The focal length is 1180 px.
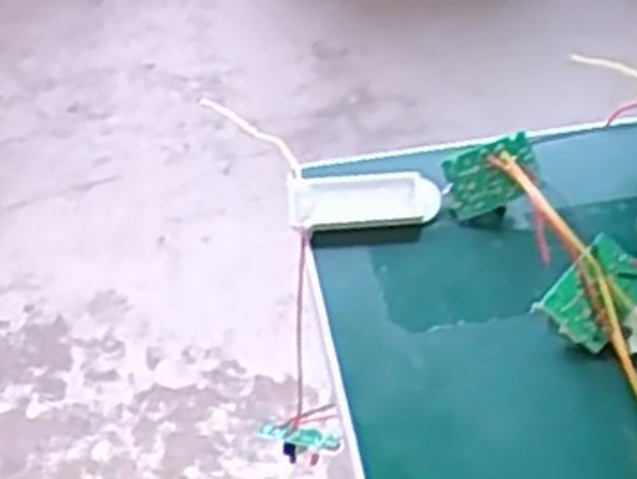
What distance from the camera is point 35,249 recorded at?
4.830 feet

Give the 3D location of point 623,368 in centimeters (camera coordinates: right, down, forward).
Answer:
(10.6, 4.5, 41.6)

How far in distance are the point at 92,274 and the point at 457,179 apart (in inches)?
40.72

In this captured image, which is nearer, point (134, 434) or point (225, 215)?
point (134, 434)

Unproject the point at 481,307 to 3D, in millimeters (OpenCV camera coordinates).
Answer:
(59, 25, 435)

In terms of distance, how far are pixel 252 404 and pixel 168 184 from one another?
0.369 m

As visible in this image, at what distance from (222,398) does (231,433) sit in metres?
0.046

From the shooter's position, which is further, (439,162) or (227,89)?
(227,89)

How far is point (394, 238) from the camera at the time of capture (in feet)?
1.498

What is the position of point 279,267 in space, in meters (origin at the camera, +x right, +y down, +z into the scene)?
(-0.046, 0.033, 1.400)

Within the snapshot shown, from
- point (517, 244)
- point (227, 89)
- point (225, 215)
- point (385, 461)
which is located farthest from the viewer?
point (227, 89)

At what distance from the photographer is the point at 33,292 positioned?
1.426m

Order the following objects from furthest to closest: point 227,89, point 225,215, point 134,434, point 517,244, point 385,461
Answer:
point 227,89 → point 225,215 → point 134,434 → point 517,244 → point 385,461

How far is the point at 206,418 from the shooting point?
1.303 m

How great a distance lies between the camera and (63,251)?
57.93 inches

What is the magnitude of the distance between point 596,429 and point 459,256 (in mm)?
89

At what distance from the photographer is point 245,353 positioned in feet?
4.546

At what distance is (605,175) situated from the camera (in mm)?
475

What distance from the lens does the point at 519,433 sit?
0.396 meters

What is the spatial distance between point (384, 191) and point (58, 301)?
1.022 m

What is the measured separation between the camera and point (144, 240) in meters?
1.486

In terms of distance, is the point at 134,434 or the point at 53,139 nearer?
the point at 134,434

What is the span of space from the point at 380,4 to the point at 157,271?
603 mm
